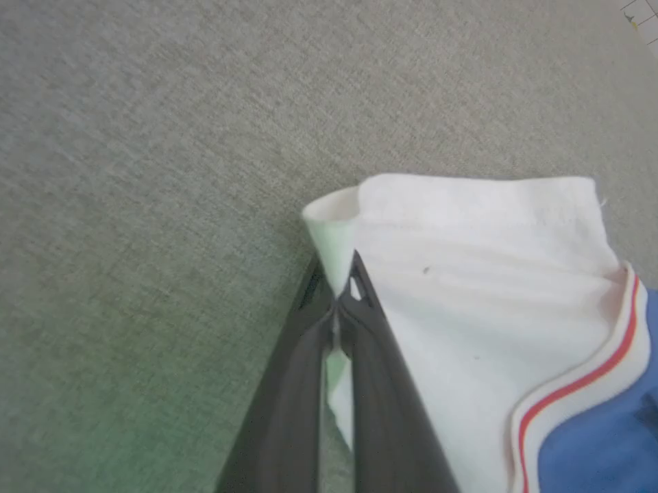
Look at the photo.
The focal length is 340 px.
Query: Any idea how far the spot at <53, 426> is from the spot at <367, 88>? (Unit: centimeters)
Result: The Euclidean distance from the spot at <53, 426> to the spot at <367, 88> measures 13 cm.
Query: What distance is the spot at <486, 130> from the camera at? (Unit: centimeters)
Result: In camera coordinates, the spot at <486, 130> has a depth of 14 cm.
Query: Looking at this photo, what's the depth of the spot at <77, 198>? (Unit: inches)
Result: In camera coordinates, the spot at <77, 198> has a depth of 3 in.
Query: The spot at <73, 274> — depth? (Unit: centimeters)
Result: Relative to the camera, the spot at <73, 274> sits at a depth of 8 cm.
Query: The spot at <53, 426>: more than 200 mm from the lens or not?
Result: no
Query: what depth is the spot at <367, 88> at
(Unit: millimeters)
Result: Along the camera's viewing axis, the spot at <367, 88> is 115 mm out.
